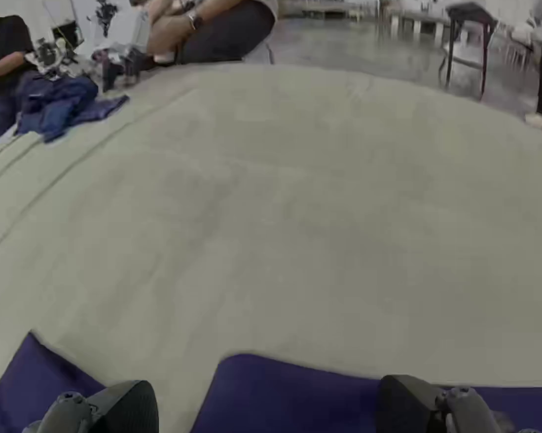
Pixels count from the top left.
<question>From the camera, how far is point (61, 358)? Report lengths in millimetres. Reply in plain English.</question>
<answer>The distance from the camera to point (61, 358) is 121mm.</answer>
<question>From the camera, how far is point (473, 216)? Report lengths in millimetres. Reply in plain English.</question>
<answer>The distance from the camera to point (473, 216) is 178mm.</answer>
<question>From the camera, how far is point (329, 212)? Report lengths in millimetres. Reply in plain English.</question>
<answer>The distance from the camera to point (329, 212) is 190mm.</answer>
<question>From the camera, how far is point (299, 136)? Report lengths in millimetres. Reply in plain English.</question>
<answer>The distance from the camera to point (299, 136) is 273mm.</answer>
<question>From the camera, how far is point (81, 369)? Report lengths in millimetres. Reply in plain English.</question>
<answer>The distance from the camera to point (81, 369) is 118mm.</answer>
